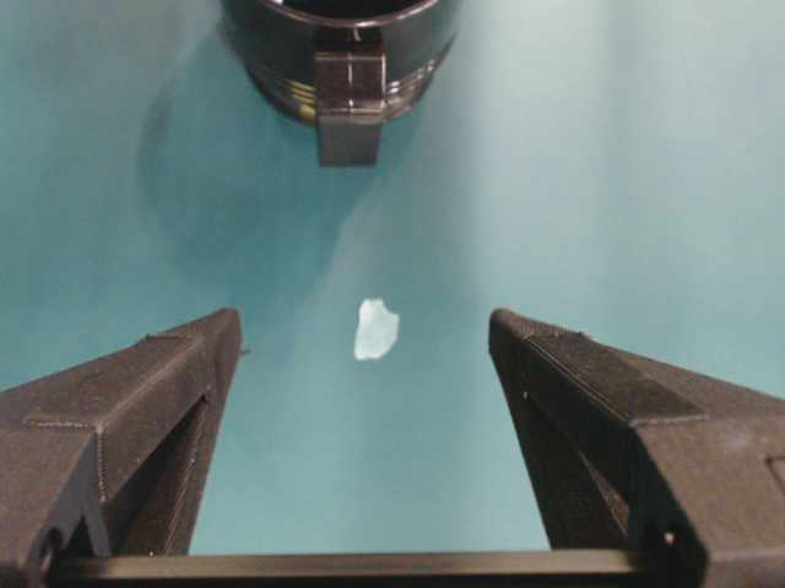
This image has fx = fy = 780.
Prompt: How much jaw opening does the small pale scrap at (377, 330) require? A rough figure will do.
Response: 12 mm

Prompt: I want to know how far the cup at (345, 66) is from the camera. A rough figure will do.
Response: 184 mm

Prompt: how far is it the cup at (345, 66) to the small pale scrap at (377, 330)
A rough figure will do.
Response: 79 mm

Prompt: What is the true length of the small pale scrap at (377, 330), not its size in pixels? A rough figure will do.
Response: 17 mm

